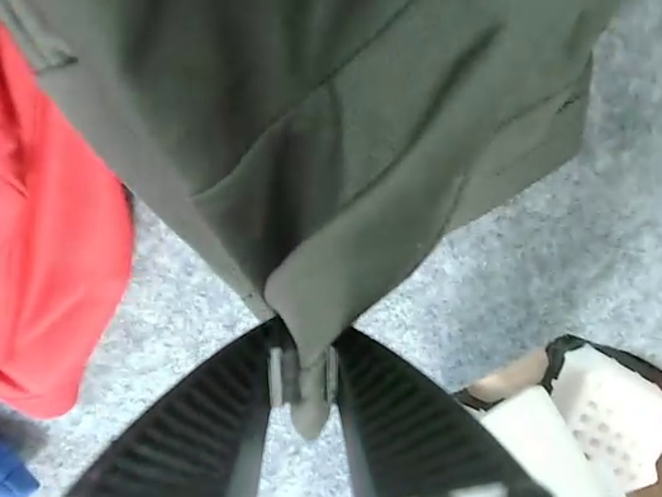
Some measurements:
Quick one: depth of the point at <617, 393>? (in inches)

8.3 in

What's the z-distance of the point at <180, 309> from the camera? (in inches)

6.9 in

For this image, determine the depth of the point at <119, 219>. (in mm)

148 mm

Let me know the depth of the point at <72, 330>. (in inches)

6.2 in

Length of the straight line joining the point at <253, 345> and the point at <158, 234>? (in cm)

5.7 cm

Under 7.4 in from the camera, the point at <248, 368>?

yes

